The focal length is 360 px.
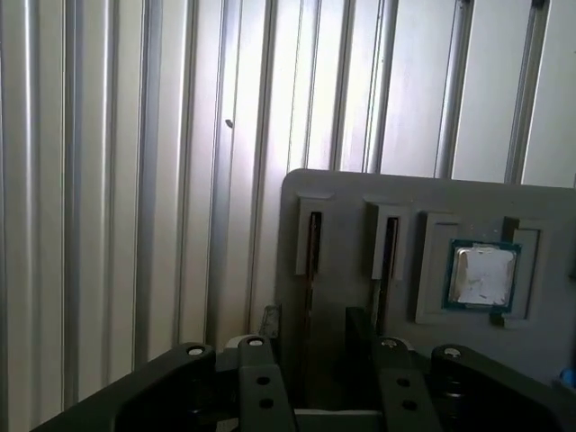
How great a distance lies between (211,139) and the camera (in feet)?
0.61

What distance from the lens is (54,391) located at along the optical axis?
0.20 meters

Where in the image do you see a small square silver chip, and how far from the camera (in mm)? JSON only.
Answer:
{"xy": [484, 274], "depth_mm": 179}

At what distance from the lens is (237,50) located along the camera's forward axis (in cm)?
18.2

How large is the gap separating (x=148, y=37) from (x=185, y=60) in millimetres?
22

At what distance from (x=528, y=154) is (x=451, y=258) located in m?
0.07

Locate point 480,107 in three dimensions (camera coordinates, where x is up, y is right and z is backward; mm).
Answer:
(59, 101, -186)

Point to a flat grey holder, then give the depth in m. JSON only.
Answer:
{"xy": [361, 193], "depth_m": 0.182}

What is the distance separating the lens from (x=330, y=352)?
7.58 inches

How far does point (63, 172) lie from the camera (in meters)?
0.19

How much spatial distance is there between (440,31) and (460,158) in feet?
0.22

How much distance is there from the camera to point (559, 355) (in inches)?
7.71

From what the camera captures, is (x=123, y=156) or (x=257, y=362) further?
(x=123, y=156)

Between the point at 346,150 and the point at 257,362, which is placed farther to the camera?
the point at 346,150

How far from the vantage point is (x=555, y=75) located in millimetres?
184

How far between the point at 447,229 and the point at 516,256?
1.49 inches

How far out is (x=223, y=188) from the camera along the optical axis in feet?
0.63

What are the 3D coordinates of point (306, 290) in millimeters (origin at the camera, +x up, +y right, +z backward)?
(-36, 9, -186)
